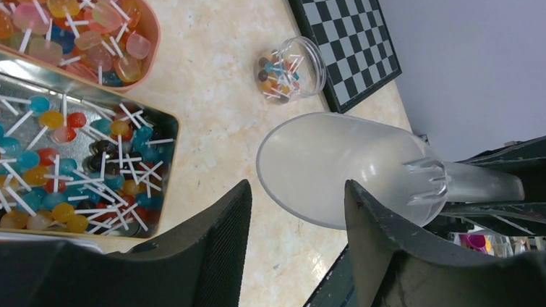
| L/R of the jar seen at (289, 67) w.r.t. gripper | left |
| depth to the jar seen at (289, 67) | 45 centimeters |
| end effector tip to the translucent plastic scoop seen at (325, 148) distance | 3 centimeters |
